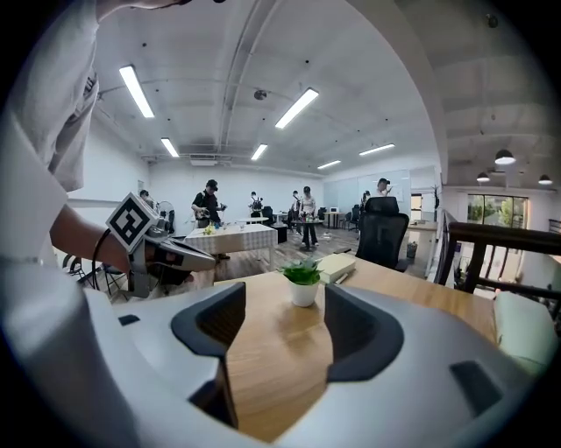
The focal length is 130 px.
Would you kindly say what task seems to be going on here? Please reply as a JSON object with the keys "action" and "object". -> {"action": "reaching toward", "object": "small potted plant on the wooden desk"}
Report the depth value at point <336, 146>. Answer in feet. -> It's about 16.7 feet away.
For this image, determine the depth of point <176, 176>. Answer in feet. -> Roughly 13.7 feet from the viewpoint.
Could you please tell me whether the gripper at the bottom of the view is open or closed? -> It is open.
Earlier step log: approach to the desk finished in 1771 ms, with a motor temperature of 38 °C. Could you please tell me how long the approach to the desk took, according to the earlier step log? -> 1771 ms
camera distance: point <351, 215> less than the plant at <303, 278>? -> No
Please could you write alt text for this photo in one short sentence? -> A wide-angle gripper view of a small potted plant on a wooden desk, with people working in a bright room behind.
